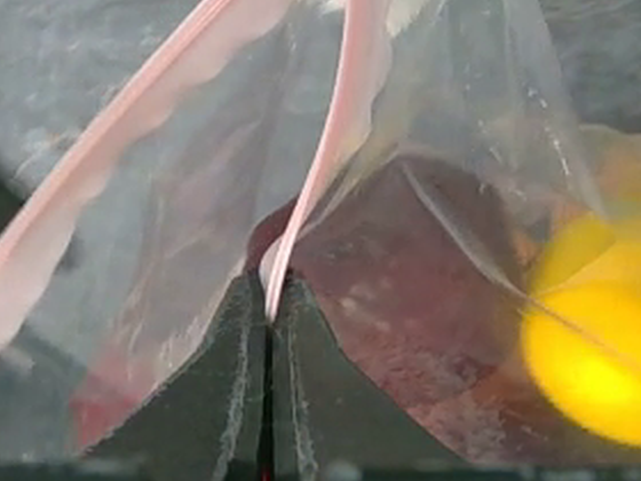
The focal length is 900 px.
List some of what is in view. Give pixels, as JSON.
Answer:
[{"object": "zipper", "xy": [346, 56]}]

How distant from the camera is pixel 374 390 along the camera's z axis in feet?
0.318

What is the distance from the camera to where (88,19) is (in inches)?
23.07

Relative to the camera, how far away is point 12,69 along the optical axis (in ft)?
2.070

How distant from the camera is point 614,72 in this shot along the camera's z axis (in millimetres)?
386

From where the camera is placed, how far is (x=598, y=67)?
1.279 feet
